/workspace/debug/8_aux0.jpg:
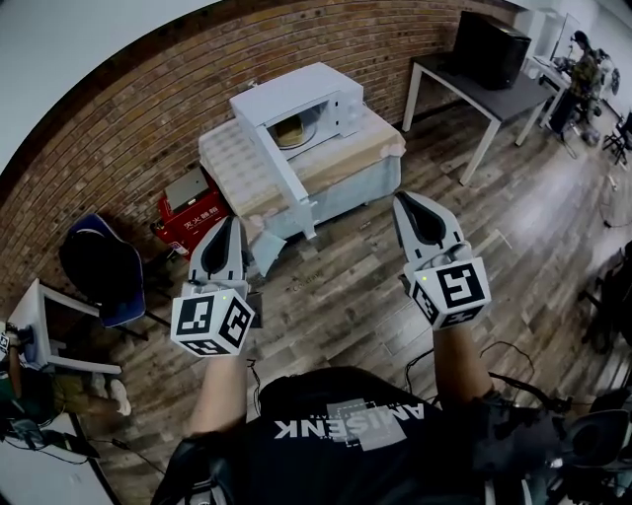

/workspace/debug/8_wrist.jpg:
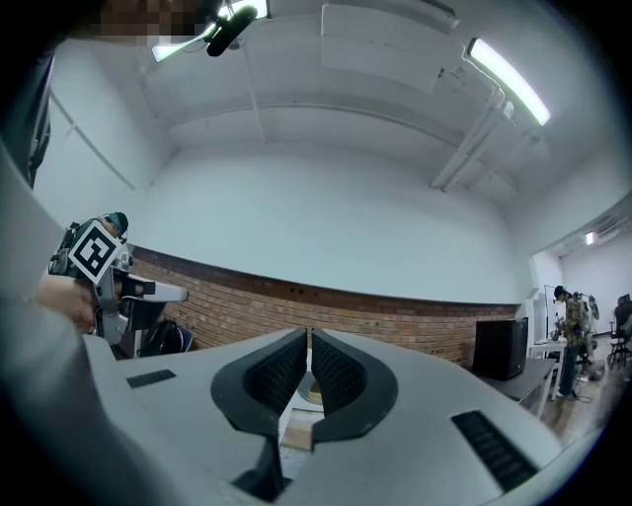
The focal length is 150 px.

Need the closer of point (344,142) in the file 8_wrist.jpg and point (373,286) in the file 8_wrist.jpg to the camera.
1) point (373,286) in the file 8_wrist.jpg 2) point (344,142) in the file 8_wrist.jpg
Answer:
1
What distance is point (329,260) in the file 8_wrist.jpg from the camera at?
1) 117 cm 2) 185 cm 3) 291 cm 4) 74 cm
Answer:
1
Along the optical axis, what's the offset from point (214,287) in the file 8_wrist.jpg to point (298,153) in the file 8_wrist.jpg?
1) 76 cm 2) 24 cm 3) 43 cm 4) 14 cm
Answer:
3
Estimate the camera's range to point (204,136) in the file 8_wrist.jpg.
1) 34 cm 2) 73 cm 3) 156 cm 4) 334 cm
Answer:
3
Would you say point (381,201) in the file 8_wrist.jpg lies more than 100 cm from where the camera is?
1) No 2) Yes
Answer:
2
